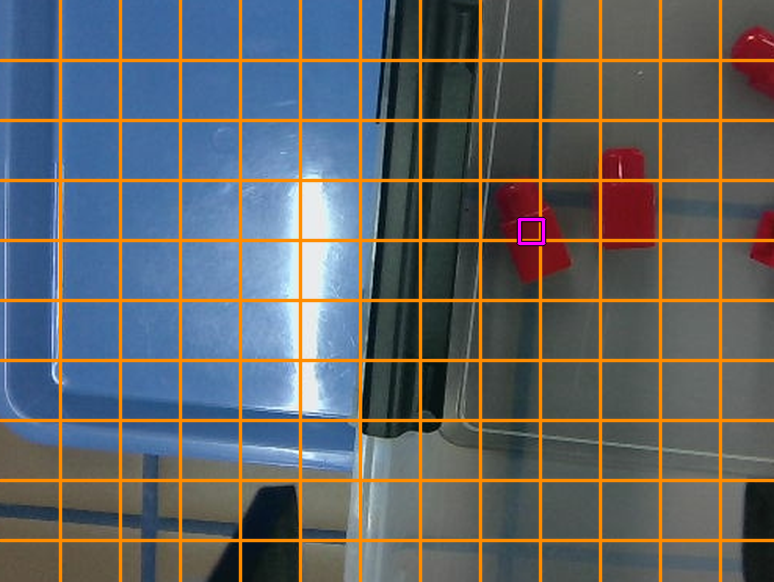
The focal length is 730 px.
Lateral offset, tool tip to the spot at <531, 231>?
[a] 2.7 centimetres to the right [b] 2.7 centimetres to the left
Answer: [a]
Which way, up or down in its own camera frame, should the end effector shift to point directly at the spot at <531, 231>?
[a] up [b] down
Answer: [a]
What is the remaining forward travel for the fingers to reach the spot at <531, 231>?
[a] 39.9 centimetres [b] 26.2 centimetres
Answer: [b]
